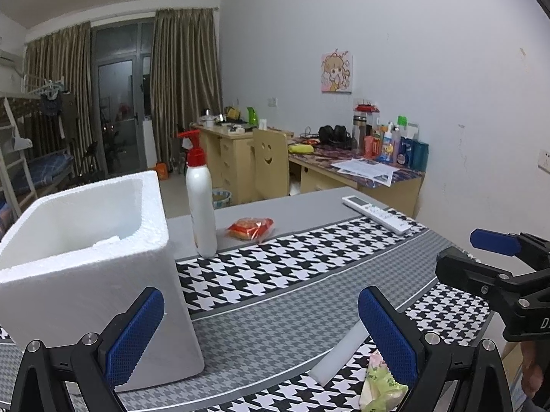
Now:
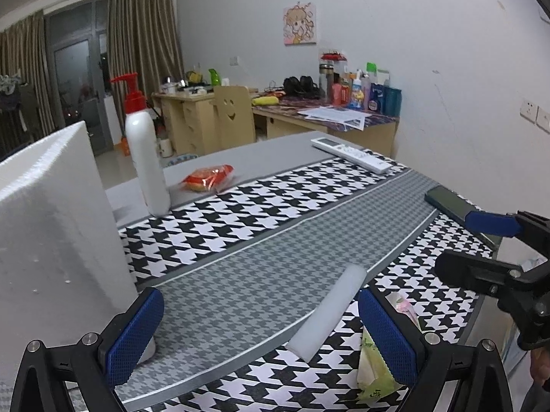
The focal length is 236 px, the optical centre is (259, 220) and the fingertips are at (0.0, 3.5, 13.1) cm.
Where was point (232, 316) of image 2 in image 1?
[268, 347]
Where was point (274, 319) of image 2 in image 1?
[301, 353]
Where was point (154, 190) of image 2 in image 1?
[206, 235]
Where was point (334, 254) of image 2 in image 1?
[353, 306]
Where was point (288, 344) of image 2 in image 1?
[309, 372]
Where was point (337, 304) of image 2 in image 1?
[350, 345]
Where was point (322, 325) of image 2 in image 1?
[337, 359]
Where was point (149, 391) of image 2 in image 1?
[195, 399]
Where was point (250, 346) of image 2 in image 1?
[281, 371]
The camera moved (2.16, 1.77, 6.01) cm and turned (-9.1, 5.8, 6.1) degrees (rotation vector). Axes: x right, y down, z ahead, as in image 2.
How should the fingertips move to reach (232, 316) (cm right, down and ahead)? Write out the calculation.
Same point in image 1: (268, 347)
Lens distortion: too large to triangulate
Depth: about 19.2 cm
Right of the camera: about -2.4 cm
Down from the camera: about 8.3 cm
From the fingertips = (right, down, depth) - fingertips = (-2.4, 8.3, 19.2) - (0.0, 3.5, 13.1) = (-2.4, 4.8, 6.1) cm
Between the fingers? no
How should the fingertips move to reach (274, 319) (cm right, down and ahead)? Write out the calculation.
Same point in image 1: (301, 353)
Lens distortion: too large to triangulate
Depth: about 18.8 cm
Right of the camera: about 1.3 cm
Down from the camera: about 8.5 cm
From the fingertips = (right, down, depth) - fingertips = (1.3, 8.5, 18.8) - (0.0, 3.5, 13.1) = (1.3, 5.0, 5.7) cm
Between the fingers? no
